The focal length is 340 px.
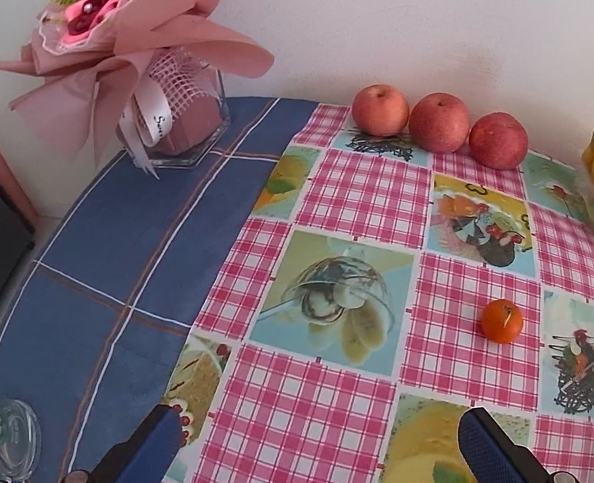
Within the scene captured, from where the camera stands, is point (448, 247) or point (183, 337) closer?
point (183, 337)

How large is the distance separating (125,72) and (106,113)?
0.055m

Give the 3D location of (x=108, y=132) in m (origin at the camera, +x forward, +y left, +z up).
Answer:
(0.260, 0.170, 0.107)

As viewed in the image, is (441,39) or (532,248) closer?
(532,248)

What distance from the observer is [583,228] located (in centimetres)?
29.0

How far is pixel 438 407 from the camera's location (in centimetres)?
19.6

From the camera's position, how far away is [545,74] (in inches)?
11.95

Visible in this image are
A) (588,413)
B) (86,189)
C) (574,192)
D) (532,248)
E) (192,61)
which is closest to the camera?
(588,413)

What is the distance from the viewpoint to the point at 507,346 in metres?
0.218

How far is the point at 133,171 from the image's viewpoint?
41.4 centimetres

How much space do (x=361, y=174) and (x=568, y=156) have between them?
1.076 ft

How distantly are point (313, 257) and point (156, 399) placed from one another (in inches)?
6.87

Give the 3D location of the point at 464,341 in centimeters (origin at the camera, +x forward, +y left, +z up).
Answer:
(22.6, -13.0, -7.3)

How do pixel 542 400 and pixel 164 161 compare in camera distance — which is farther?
pixel 164 161

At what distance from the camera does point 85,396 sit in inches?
8.78

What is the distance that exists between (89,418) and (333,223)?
0.277 meters

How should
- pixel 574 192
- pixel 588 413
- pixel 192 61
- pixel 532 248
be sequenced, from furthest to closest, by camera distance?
pixel 574 192 > pixel 192 61 > pixel 532 248 > pixel 588 413

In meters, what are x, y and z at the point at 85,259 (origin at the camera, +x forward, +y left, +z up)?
(0.323, 0.239, -0.008)

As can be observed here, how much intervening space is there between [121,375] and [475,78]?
514mm

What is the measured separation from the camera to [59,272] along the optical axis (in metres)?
0.317

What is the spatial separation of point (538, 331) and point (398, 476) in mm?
170

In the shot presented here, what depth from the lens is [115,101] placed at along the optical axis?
0.814 ft

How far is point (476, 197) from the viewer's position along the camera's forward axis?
0.316 m
